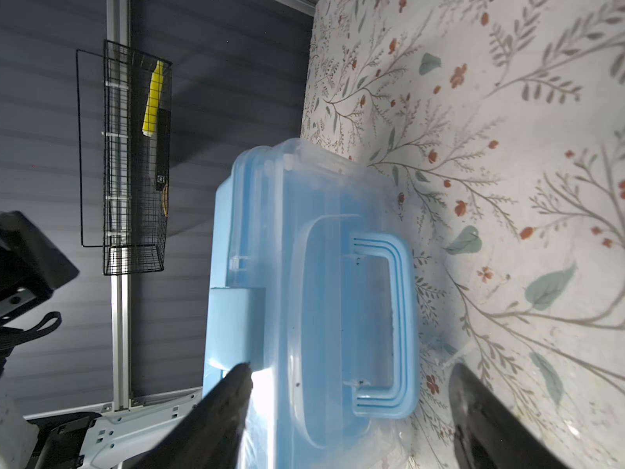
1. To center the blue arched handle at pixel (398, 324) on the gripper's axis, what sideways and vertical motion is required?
right: 3.4 cm, down: 4.5 cm
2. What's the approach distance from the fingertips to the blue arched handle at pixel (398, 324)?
about 6.8 cm
